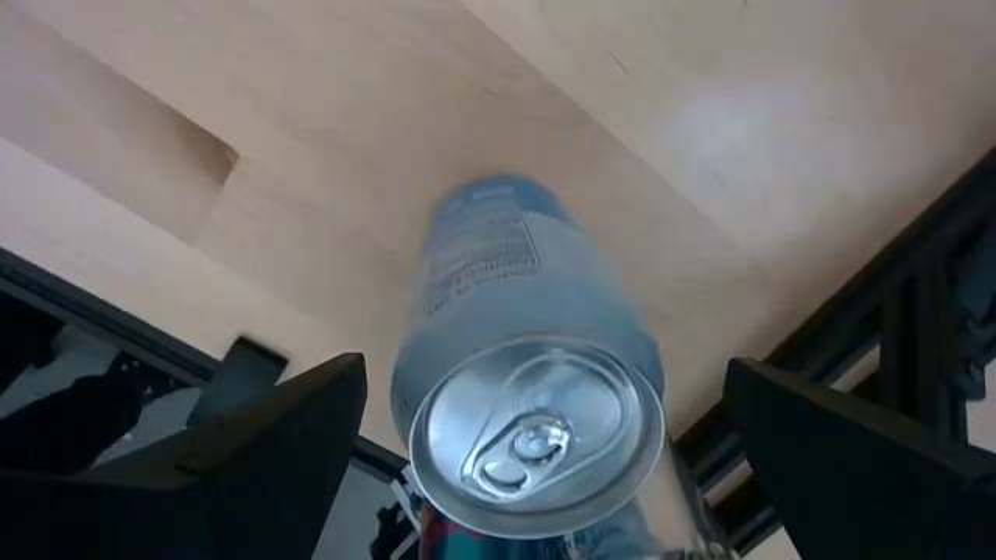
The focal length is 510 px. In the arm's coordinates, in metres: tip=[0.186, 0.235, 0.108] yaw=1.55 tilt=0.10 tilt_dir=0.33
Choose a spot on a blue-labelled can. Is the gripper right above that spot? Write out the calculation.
Blue-labelled can: pixel (529, 374)
Spot straight below the gripper: (547, 368)
Gap right in the picture ~ -0.004 m
Gap up in the picture ~ 0.004 m
Picture right, in the arm's axes = (cos(yaw), sin(yaw)) = (cos(1.55), sin(1.55)) = (0.021, 1.000)
Picture up, in the arm's axes = (-sin(yaw), cos(yaw)) = (-1.000, 0.021)
Move = gap right * picture right + gap up * picture up = -0.004 * (0.021, 1.000) + 0.004 * (-1.000, 0.021) = (-0.004, -0.004) m
Target = tip + move = (0.186, 0.235) + (-0.004, -0.004) = (0.182, 0.231) m
Length of the move = sqrt((-0.004)**2 + (-0.004)**2) = 0.006 m
Lined up (within 0.02 m)? 0.006 < 0.02, so yes
